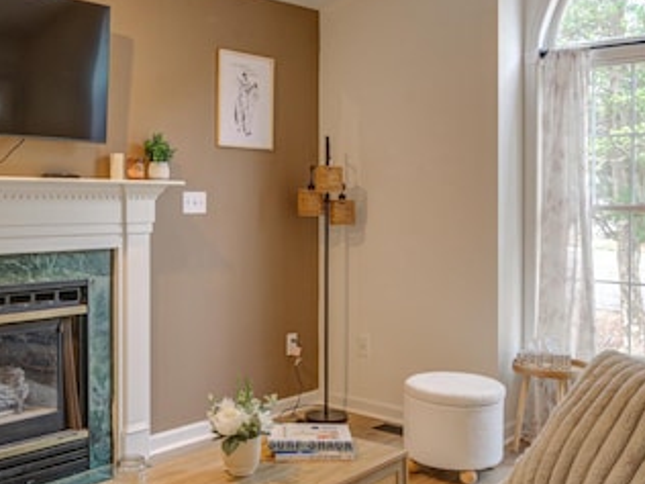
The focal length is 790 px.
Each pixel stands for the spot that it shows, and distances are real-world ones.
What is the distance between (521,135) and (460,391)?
1495 mm

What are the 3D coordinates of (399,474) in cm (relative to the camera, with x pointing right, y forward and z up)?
(26, 277, -80)

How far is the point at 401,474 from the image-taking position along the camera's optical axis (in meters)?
2.78

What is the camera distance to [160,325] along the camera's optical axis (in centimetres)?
395

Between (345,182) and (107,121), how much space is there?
5.23 ft

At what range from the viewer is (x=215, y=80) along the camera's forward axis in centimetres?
415

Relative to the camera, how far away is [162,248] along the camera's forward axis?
12.9 ft

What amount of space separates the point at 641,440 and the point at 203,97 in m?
2.88

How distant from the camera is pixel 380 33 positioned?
4502mm

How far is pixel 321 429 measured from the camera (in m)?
2.83

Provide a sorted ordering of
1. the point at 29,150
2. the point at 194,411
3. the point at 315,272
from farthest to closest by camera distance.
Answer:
1. the point at 315,272
2. the point at 194,411
3. the point at 29,150

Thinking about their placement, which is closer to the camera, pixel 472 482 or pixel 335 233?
pixel 472 482

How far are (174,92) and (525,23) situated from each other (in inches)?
75.1

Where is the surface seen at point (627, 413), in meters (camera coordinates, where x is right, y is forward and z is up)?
(0.72, 1.93, -0.41)

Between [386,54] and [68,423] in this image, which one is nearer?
[68,423]

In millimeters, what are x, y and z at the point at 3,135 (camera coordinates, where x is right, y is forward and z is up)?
(-1308, 3166, 435)

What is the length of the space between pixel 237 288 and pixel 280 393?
732 mm

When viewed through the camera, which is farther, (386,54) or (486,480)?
(386,54)

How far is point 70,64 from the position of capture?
337 centimetres

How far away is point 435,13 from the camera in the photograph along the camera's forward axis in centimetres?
426

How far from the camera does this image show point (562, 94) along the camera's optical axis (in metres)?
4.12

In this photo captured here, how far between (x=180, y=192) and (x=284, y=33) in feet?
3.93

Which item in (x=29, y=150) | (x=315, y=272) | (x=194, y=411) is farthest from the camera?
(x=315, y=272)
